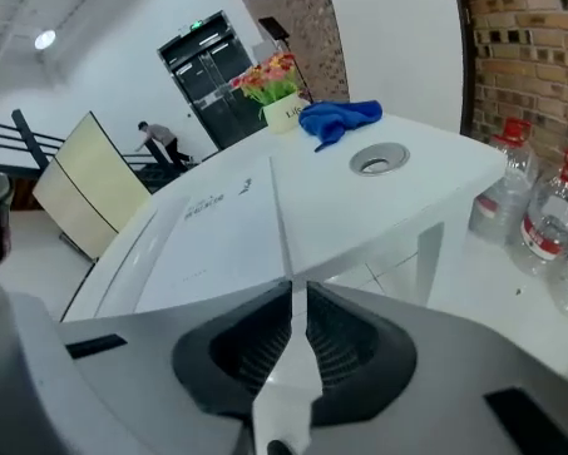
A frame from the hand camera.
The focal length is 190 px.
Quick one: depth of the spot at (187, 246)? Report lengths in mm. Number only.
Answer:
219
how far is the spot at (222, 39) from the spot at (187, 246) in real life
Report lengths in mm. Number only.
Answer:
5683
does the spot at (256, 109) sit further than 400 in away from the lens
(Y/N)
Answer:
N
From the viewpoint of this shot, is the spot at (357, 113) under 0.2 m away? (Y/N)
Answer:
N
